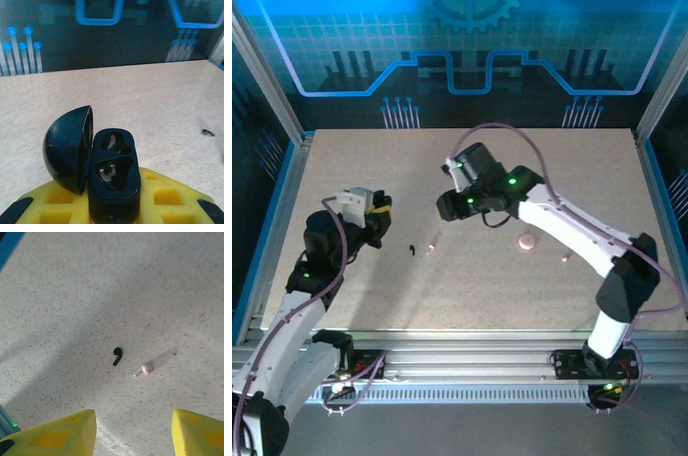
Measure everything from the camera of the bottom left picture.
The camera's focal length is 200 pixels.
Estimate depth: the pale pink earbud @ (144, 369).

30.4 centimetres

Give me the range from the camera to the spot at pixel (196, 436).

6.2 centimetres

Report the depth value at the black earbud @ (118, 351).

33.6 centimetres

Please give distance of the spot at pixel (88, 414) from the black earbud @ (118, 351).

25.3 centimetres

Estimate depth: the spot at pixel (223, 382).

26.5 centimetres

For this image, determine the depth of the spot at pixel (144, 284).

34.4 centimetres

